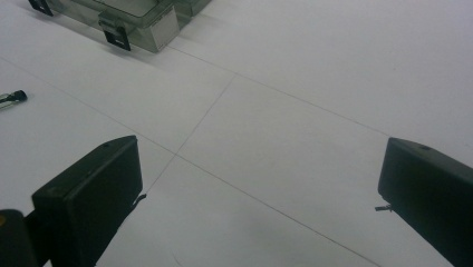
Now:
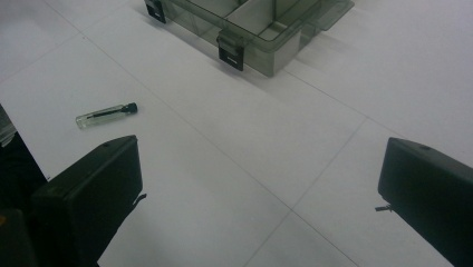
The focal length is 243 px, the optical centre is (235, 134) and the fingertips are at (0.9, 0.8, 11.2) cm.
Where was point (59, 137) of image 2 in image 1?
out of view
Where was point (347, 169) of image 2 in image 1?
[221, 115]
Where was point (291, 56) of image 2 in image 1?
[173, 33]
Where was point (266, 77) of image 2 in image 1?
[152, 53]
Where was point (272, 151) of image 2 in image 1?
[158, 112]
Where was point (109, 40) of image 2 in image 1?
out of view
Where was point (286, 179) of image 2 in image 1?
[170, 132]
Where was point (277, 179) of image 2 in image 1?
[163, 133]
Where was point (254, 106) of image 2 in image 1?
[143, 78]
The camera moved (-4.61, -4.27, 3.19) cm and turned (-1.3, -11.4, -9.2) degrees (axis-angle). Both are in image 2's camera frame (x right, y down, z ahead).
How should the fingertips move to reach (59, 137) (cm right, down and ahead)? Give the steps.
In image 1: out of view, so can't triangulate
Estimated depth ≈ 21.0 cm
Right of the camera ≈ -15.4 cm
Down from the camera ≈ 0.3 cm
Offset = (right, down, depth) - fingertips = (-15.4, 0.3, 21.0) - (0.9, 0.8, 11.2) = (-16.3, -0.5, 9.8) cm
Is that point where the fingertips would close? no
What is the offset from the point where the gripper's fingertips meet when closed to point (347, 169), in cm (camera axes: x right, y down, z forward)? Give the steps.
In image 1: (221, 115)
Lens distortion: small
Without the rotation = (221, 115) rotated by (1.3, 11.4, 9.2) degrees = (273, 111)
Disparity in x = 273 - 347 = -74 px
Pixels from centre = 273 - 235 = 38 px
Depth = (focal length · move right - pixels from centre · move ahead) / disparity = (243 · (-4.61) - 38 · 3.19) / (-74) = (-1120.23 - 121.22) / (-74) = -1241.45 / (-74) = 16.8 cm
Right of the camera = (x - centre x) · depth / focal length = (347 - 235) · 16.8 / 243 = 7.7 cm
Down from the camera = (y - centre y) · depth / focal length = (169 - 134) · 16.8 / 243 = 2.4 cm
Offset = (right, down, depth) - fingertips = (7.7, 2.4, 16.8) - (0.9, 0.8, 11.2) = (6.8, 1.6, 5.6) cm
Is that point where the fingertips would close? no
